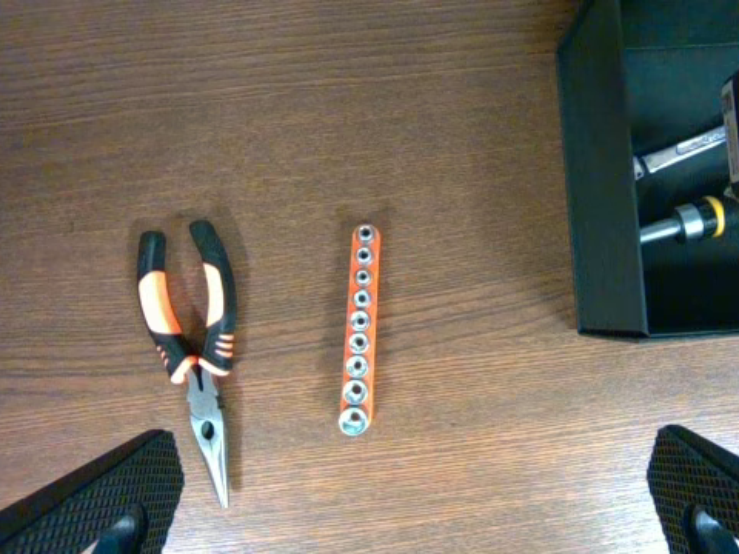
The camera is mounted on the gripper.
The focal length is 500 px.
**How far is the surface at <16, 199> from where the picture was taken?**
Roughly 0.331 metres

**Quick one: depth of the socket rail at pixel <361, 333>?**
Roughly 0.286 metres

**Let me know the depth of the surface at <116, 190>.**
Roughly 0.326 metres

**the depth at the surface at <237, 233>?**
Roughly 0.317 metres

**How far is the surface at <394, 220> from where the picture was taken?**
Roughly 0.308 metres

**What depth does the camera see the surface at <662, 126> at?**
Roughly 0.296 metres

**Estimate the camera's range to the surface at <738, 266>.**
Roughly 0.286 metres

